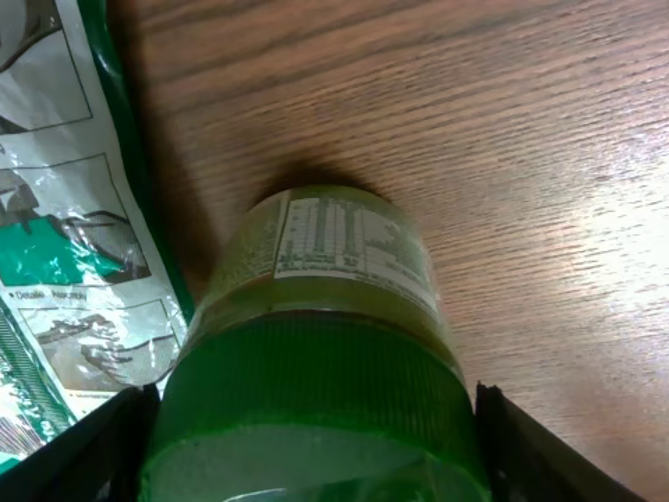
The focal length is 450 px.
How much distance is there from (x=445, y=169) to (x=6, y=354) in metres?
0.163

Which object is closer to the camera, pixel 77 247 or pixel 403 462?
pixel 403 462

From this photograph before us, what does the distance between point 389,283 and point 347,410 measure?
33mm

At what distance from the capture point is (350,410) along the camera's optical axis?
6.8 cm

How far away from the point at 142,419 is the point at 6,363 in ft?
0.378

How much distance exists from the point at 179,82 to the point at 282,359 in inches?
3.37

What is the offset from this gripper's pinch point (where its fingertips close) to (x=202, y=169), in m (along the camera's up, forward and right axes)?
(0.059, 0.039, -0.033)

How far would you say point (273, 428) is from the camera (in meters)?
0.066

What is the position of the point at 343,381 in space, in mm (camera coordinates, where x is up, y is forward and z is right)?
(-20, 71, 1)

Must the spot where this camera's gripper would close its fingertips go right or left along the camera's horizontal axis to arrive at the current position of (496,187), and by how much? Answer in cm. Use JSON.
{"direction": "right", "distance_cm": 5.4}

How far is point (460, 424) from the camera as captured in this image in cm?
7.8

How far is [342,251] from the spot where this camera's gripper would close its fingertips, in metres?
0.035

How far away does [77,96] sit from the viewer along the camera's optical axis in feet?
0.350

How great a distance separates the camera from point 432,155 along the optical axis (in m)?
0.131

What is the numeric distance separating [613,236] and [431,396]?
0.101 meters

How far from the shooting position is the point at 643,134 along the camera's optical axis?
12.7 cm

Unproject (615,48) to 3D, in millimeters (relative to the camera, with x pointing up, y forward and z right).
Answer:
(50, 116, 69)

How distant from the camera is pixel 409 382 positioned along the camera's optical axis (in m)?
0.076

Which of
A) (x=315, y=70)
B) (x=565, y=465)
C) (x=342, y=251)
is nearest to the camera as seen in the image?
(x=565, y=465)

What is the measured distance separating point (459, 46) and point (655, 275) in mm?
100

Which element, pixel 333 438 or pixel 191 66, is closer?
pixel 333 438

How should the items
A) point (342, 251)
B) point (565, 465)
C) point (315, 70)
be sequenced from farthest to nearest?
point (315, 70), point (342, 251), point (565, 465)

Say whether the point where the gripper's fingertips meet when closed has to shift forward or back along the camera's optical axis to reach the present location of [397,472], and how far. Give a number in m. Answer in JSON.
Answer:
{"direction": "back", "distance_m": 0.024}

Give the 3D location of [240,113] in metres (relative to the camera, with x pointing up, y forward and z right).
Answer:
(0.038, 0.125, -0.026)

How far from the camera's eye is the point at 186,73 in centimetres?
11.9

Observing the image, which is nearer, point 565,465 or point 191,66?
point 565,465

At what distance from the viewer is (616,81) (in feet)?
0.393
